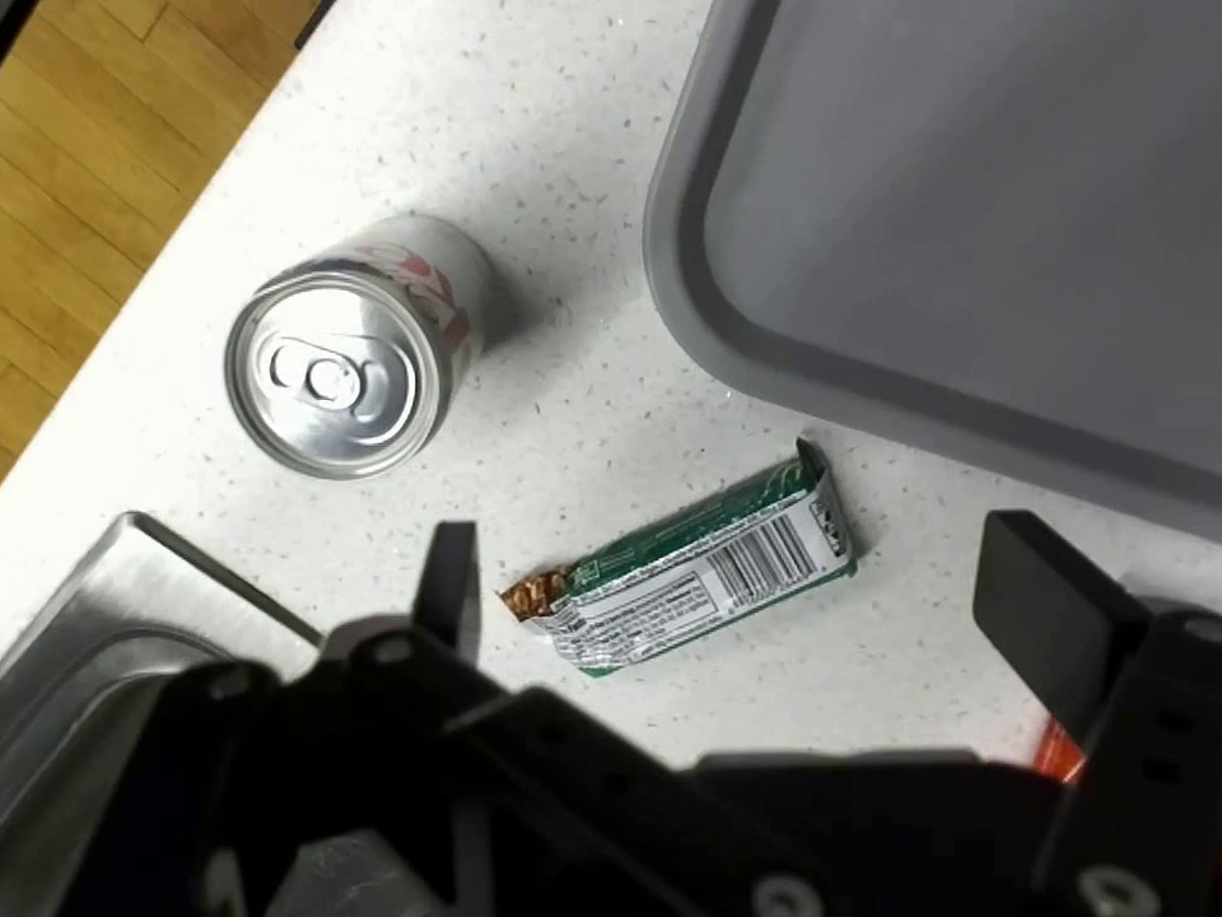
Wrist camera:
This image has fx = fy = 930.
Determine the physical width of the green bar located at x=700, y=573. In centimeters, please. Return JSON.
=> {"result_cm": 4.5}
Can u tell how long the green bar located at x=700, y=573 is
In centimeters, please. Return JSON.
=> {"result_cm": 12.0}
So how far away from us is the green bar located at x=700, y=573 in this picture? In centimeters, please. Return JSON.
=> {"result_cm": 33.0}
